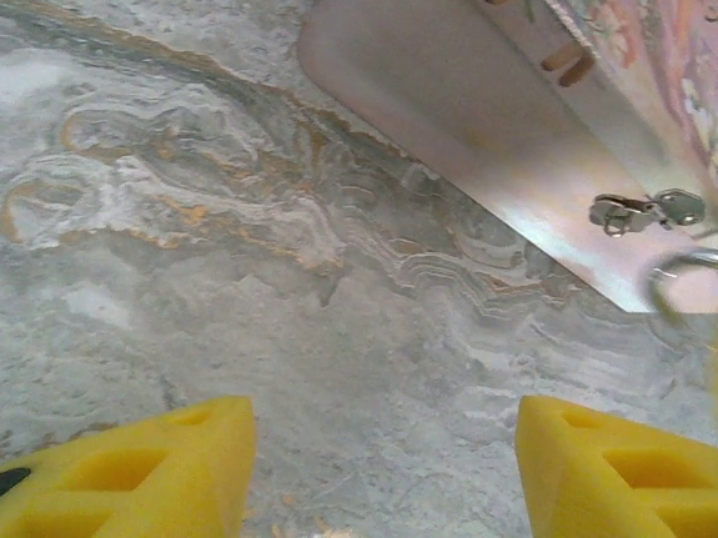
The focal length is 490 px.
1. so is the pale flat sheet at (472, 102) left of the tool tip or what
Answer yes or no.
No
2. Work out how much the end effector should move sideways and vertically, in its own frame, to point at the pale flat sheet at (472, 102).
Right 0.027 meters and up 0.044 meters
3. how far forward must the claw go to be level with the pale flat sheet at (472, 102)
Roughly 0.088 meters
